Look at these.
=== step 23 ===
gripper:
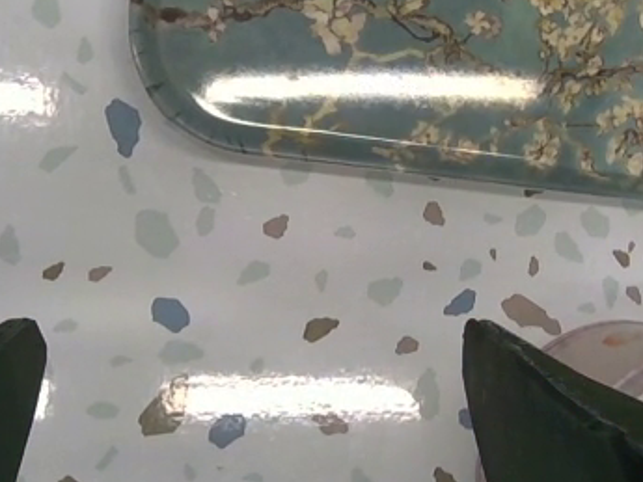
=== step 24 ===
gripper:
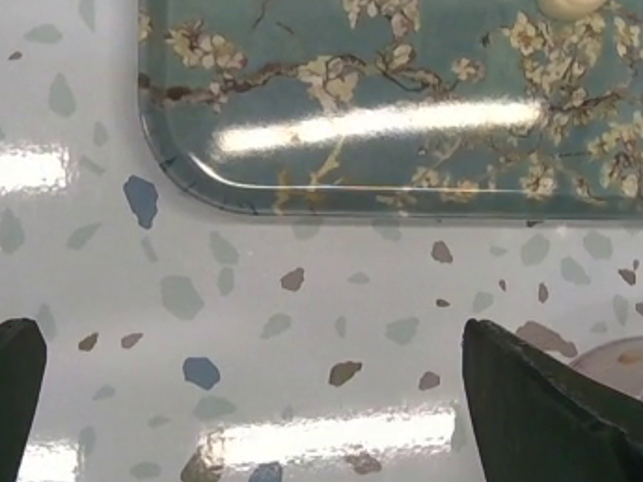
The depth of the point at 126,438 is 0.287 metres.
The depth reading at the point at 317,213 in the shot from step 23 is 0.290 metres.
